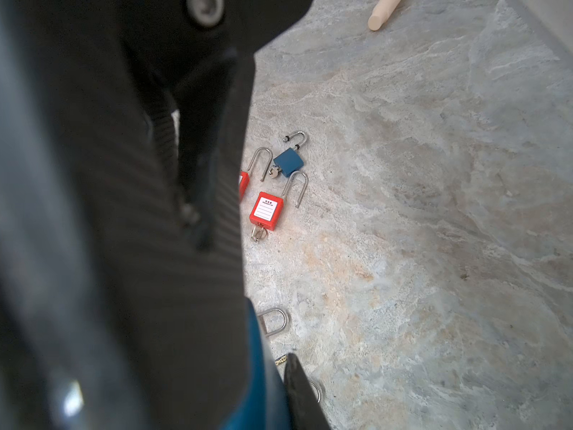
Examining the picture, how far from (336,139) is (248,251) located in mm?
228

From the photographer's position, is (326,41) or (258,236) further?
(326,41)

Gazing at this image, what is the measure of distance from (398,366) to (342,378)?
0.224 feet

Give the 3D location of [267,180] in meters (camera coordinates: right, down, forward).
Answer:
(-0.036, -0.051, 0.406)

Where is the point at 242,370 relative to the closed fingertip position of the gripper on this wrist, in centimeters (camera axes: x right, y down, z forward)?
(0.8, -3.4, -5.4)

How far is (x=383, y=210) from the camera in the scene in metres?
0.379

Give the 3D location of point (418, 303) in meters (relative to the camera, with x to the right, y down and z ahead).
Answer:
(0.166, 0.108, 0.330)

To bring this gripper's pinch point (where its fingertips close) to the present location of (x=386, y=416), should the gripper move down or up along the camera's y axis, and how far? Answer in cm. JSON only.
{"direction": "down", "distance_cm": 16.3}

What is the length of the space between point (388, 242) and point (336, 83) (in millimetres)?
285

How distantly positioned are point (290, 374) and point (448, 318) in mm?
328

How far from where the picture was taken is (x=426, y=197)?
1.256 feet

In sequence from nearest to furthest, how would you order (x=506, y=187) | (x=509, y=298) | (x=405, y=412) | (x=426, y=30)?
(x=405, y=412) < (x=509, y=298) < (x=506, y=187) < (x=426, y=30)

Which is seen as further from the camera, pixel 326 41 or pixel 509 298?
pixel 326 41

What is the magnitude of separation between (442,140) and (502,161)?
0.078 meters

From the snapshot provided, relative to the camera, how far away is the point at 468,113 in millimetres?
429

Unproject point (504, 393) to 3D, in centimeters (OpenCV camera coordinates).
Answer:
(24.0, 18.6, 29.5)

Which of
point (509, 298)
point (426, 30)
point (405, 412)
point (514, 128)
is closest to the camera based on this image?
point (405, 412)

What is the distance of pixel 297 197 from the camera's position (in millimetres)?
393

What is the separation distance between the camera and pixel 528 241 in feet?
1.165

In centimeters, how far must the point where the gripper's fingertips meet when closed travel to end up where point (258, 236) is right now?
28.5

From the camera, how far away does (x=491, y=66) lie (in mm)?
459

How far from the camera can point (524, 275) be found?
0.340 m

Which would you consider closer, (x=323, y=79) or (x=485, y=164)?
(x=485, y=164)

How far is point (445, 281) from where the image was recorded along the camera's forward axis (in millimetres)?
339

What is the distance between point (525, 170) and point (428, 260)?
184mm

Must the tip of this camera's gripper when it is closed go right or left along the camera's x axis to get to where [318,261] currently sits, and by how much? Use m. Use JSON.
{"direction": "right", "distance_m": 0.057}

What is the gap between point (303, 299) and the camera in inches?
13.26
